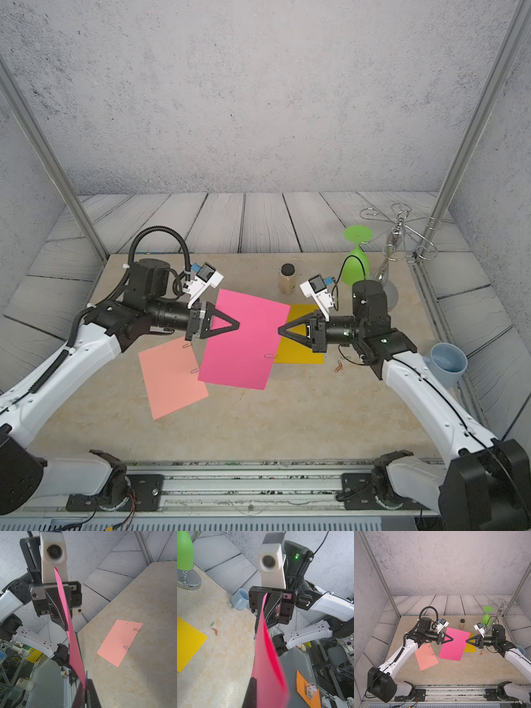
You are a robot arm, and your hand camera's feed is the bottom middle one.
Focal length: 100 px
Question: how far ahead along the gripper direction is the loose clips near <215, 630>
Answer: 31.8 cm

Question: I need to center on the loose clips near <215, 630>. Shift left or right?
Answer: Left

